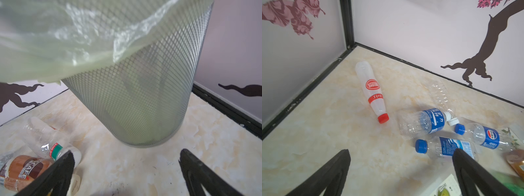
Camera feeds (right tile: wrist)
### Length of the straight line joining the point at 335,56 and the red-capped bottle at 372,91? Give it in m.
0.298m

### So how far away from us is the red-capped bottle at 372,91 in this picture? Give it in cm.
33.1cm

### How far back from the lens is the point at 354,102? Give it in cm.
35.5cm

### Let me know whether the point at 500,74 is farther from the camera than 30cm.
yes

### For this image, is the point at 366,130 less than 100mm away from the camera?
no

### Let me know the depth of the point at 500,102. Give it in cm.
48.8cm

